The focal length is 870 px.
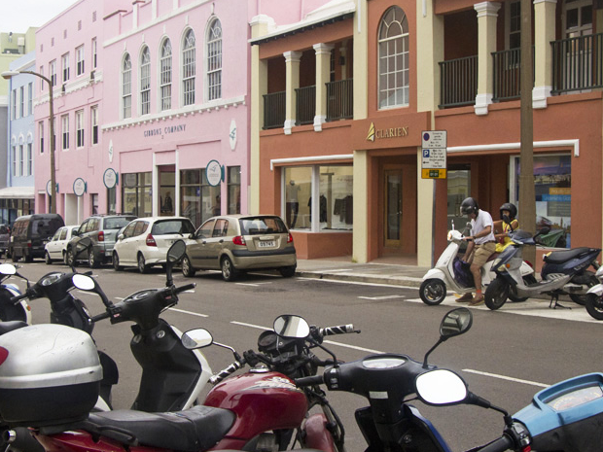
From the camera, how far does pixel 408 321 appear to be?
484 inches

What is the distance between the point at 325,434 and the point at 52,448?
3.73 ft

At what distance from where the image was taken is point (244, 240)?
19732 mm

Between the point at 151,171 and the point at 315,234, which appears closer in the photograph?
the point at 315,234

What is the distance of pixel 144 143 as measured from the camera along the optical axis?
36.9 m

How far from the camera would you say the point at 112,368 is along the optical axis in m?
5.48

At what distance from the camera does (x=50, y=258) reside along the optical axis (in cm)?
3094

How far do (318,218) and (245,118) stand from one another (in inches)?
207

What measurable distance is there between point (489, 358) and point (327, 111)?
16.9m

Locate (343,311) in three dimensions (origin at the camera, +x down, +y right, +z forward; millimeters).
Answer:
(1317, 650, 13426)

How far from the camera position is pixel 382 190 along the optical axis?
956 inches

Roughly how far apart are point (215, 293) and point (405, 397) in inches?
560

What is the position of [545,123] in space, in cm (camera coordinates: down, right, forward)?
(-211, 501, 1790)

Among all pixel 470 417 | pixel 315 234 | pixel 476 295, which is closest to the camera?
pixel 470 417

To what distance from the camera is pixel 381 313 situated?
13.2m

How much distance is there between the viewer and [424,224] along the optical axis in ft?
69.0

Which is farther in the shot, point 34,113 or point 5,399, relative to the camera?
point 34,113

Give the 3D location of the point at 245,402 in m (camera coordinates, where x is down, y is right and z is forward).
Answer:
(0.75, -0.24, 3.69)

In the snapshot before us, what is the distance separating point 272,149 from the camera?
2740 centimetres

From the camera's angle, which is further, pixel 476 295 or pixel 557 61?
pixel 557 61

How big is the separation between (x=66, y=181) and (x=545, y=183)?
33872 mm

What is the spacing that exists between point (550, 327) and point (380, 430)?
916cm

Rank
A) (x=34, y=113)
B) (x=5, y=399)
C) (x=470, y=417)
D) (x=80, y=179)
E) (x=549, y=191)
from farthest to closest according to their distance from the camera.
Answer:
(x=34, y=113), (x=80, y=179), (x=549, y=191), (x=470, y=417), (x=5, y=399)
